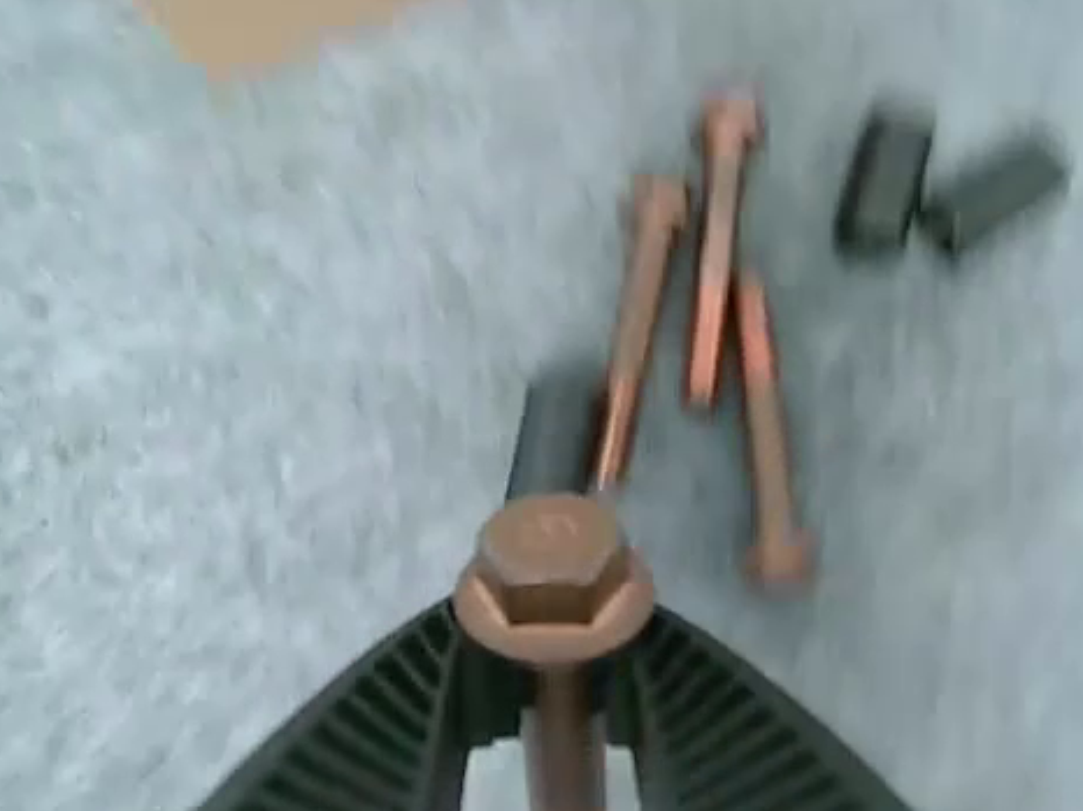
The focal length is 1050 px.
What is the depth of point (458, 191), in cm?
27.1
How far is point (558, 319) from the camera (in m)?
0.265
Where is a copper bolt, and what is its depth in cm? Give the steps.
Location: (779, 563)
Opposite edges: (770, 325), (782, 587)
Span in the image = √((782 - 770)² + (587 - 325)²) = 262 px
True span ≈ 6.4 cm
Depth = focal length · true span / span in the image = 1050 · 6.4 / 262 = 25.6 cm
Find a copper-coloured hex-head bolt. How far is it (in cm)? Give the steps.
Location: (733, 115)
Opposite edges: (716, 399), (733, 93)
Span in the image = √((733 - 716)² + (399 - 93)²) = 306 px
True span ≈ 7.5 cm
Depth = focal length · true span / span in the image = 1050 · 7.5 / 306 = 25.7 cm
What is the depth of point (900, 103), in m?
0.272
